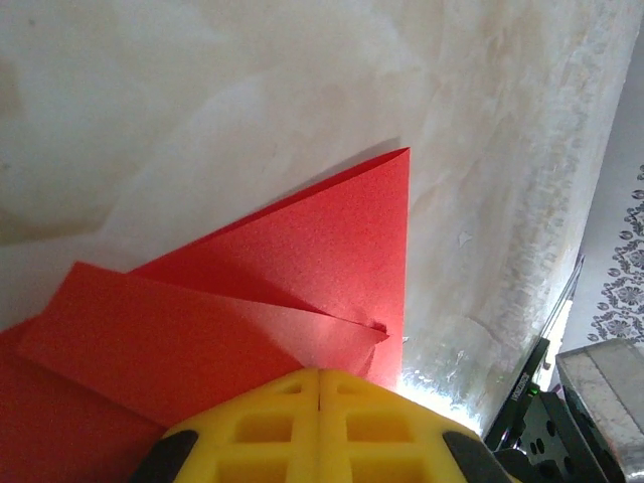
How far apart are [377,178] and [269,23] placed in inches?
1.68

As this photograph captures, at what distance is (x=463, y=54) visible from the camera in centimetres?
11.4

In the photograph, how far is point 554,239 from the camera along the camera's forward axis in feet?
1.107

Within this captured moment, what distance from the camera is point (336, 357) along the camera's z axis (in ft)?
0.325

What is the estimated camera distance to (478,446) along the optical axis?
2.38 inches

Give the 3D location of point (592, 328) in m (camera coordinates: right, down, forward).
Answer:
(0.438, 0.132, 0.619)

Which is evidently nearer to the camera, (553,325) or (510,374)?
(510,374)

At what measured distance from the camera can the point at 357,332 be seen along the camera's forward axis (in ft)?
0.342

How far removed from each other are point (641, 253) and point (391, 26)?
24.98 inches

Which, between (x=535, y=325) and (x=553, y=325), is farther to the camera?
(x=553, y=325)

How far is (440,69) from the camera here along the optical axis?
10.6 cm

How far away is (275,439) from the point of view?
7.3cm

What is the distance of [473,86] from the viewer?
12.6 centimetres

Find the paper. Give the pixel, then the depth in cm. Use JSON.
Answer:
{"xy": [303, 273], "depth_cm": 8.2}

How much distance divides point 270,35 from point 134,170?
30 millimetres

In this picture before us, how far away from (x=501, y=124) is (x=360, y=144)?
9.7 centimetres

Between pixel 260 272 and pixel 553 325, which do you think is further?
pixel 553 325

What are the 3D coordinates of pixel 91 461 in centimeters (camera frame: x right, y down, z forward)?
(-3.3, 3.2, 5.7)
